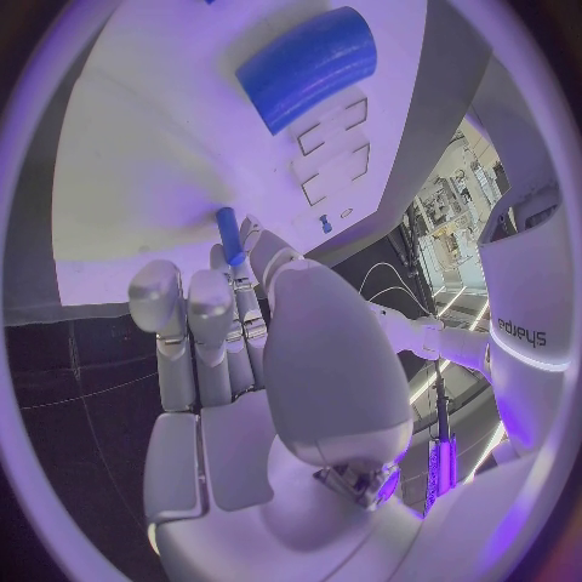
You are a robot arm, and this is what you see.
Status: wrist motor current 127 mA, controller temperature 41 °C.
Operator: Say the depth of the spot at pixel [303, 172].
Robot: Roughly 122 millimeters.
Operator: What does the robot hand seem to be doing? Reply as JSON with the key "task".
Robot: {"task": "holding a small blue cylindrical piece in its fingertips over a table"}
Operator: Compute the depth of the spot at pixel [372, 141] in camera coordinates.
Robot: It's roughly 125 millimeters from the lens.
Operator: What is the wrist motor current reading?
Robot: 127 mA
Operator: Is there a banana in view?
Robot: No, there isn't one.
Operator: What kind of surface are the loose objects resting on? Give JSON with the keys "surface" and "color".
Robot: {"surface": "tabletop", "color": "white"}
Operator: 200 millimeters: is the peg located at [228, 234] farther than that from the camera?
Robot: No
